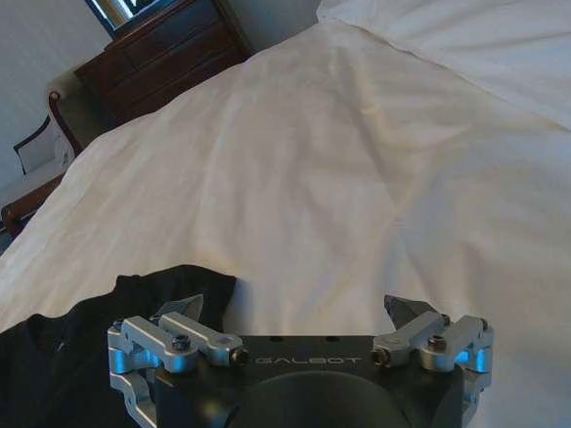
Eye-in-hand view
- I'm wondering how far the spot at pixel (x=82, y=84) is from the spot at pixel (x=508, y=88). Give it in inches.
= 118.2
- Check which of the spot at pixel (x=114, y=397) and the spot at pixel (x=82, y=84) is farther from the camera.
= spot at pixel (x=82, y=84)
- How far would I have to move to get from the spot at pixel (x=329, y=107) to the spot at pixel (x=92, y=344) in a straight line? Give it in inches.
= 18.4
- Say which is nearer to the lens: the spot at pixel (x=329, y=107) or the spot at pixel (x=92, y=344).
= spot at pixel (x=92, y=344)
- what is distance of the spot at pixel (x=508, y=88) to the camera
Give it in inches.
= 15.5
